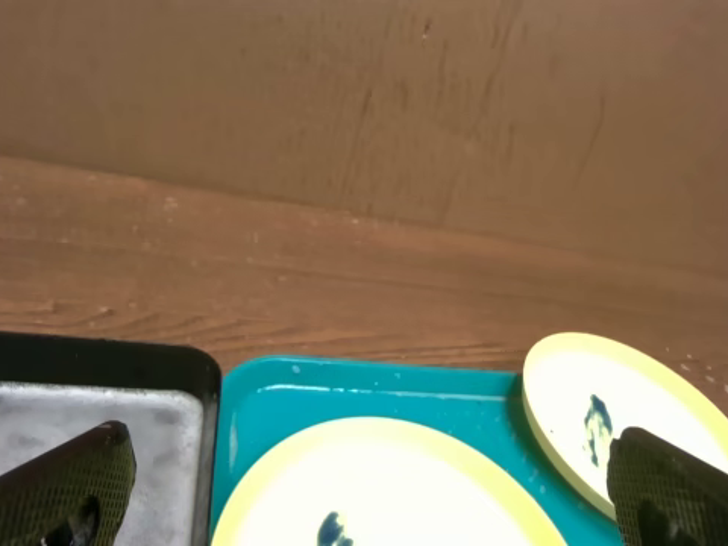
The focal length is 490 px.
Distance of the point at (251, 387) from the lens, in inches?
approx. 13 in
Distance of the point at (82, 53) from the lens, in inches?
approx. 19 in
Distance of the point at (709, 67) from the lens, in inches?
approx. 25 in
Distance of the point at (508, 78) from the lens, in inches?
approx. 23 in
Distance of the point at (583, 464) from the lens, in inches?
approx. 13 in
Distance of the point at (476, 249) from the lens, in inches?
approx. 26 in
